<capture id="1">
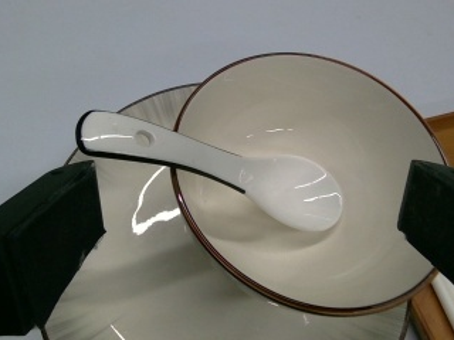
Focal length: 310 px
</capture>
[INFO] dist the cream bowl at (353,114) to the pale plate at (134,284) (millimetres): 143
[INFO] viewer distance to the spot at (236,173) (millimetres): 134
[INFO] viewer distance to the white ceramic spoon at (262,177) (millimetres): 150
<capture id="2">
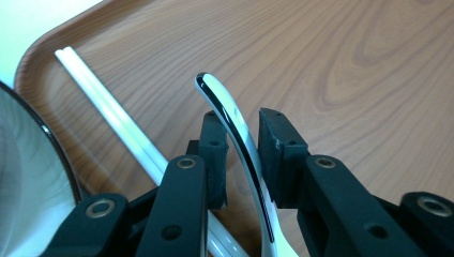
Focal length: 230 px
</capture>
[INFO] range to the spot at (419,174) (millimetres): 152
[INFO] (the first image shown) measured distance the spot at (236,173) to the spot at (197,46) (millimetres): 152
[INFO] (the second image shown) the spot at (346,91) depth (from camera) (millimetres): 153
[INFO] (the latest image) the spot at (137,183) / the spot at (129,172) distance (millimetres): 7
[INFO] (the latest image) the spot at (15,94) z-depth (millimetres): 89
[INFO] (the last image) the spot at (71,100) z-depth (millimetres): 119
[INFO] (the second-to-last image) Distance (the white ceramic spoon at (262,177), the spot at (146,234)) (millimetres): 72
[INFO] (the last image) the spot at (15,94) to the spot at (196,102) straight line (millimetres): 77
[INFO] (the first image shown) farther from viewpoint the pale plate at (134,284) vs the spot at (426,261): pale plate at (134,284)
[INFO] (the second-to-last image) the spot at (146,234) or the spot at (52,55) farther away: spot at (52,55)
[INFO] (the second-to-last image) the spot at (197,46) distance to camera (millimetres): 246
